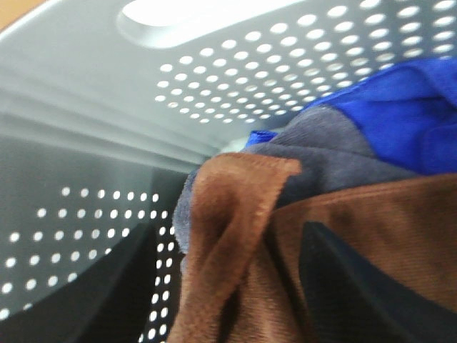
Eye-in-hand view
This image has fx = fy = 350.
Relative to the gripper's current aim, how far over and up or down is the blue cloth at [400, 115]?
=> Right by 8.1 centimeters; up by 3.2 centimeters
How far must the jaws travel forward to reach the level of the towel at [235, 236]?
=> Approximately 0.9 centimeters
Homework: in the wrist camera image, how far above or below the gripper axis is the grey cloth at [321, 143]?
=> Up by 1.5 centimeters
